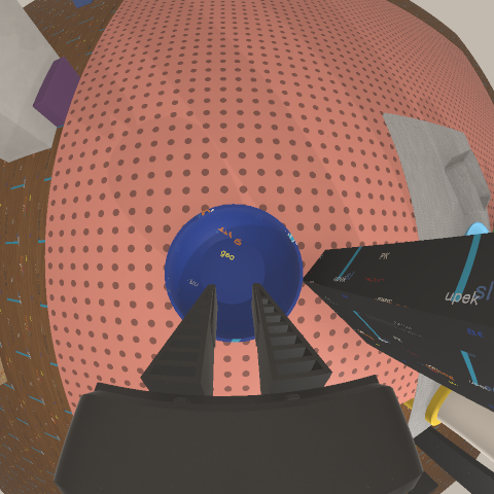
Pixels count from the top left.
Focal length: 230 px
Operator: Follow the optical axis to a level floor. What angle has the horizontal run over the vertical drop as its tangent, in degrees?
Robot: 7 deg
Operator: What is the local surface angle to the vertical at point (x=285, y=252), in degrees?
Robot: 22 deg
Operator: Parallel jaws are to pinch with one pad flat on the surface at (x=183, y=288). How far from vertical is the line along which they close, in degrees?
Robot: 63 deg
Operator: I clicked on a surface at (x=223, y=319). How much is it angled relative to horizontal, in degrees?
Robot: 59 deg
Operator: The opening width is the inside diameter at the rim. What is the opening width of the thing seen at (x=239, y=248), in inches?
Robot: 3.6 in
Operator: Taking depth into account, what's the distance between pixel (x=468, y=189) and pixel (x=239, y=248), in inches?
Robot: 13.4 in
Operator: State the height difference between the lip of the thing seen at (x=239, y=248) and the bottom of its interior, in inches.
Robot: 1.4 in
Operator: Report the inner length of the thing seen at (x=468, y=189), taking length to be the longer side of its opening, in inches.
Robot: 3.0 in
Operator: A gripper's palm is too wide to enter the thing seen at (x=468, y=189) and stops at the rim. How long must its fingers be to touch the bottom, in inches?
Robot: 1.5 in
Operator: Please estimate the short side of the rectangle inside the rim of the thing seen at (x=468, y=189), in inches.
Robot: 2.1 in
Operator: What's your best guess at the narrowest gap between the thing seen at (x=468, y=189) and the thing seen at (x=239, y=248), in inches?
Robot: 11.5 in
